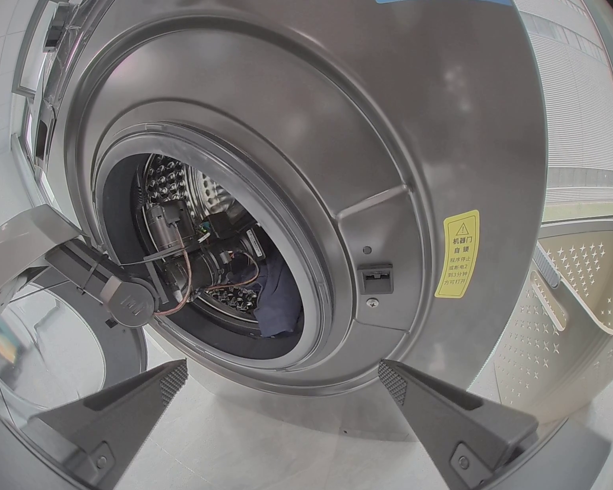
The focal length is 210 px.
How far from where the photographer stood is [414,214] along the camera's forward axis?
0.099 metres

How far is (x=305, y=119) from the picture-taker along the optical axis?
9.2 cm

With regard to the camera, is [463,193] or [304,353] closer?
[463,193]

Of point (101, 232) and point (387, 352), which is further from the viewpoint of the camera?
point (101, 232)

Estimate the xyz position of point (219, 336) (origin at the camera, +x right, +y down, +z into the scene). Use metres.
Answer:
(-0.144, 0.154, 0.306)

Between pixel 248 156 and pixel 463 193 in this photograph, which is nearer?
pixel 463 193

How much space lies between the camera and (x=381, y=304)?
0.138 metres

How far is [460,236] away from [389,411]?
0.877 feet

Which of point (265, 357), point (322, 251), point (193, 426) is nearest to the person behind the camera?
point (322, 251)

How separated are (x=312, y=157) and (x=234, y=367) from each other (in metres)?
0.341

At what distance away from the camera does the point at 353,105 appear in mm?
81

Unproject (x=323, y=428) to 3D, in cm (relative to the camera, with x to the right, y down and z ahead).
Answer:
(5.1, 39.9, 35.3)

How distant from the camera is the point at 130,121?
11.2cm

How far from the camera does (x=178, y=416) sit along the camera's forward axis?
442 mm

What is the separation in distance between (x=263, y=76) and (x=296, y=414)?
491 mm

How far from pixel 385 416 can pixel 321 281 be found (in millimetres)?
266

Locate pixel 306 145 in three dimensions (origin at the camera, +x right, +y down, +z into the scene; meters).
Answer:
(0.001, -0.051, 0.100)

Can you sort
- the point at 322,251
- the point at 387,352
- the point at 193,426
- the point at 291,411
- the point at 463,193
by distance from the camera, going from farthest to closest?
the point at 193,426 → the point at 291,411 → the point at 387,352 → the point at 322,251 → the point at 463,193

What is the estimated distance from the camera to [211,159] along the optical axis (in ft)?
0.372

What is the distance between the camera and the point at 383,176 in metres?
0.096

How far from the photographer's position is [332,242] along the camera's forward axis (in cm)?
12.8

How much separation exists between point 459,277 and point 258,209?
0.125 m
